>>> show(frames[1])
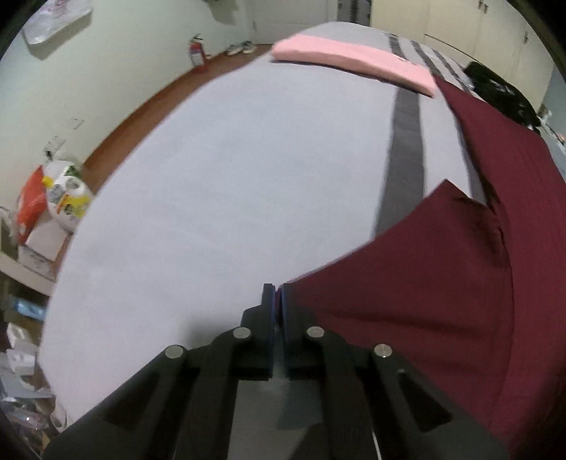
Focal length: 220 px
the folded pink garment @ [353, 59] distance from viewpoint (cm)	27
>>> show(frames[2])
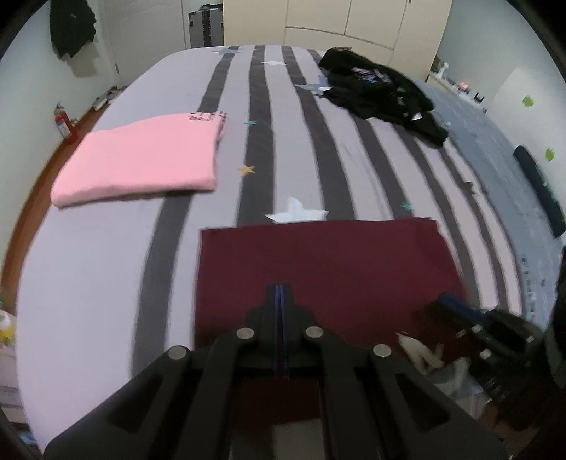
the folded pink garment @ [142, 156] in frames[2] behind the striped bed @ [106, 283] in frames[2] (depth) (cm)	6
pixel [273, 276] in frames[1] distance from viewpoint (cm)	15
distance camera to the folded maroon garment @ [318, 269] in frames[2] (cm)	20
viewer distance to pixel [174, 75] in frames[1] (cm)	143
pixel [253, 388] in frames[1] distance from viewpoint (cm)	11
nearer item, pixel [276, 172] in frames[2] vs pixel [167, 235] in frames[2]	pixel [167, 235] in frames[2]
